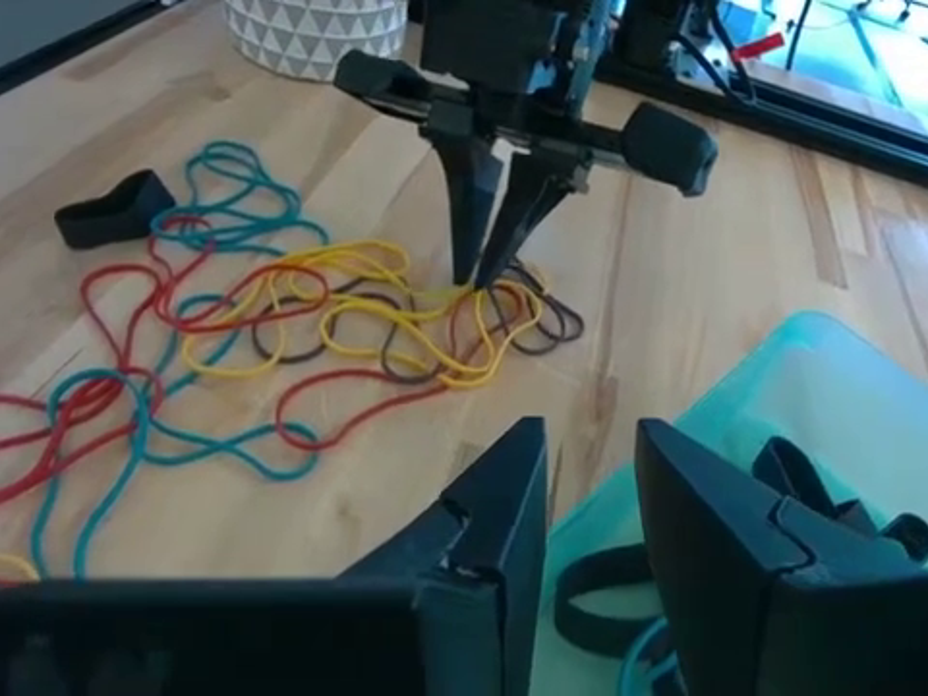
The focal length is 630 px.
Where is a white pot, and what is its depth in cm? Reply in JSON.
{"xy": [292, 35], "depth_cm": 42.2}
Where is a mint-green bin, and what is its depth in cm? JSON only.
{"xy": [816, 389], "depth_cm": 34.1}
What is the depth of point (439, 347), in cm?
31.0
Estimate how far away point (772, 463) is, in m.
0.289
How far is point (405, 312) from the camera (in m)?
0.319
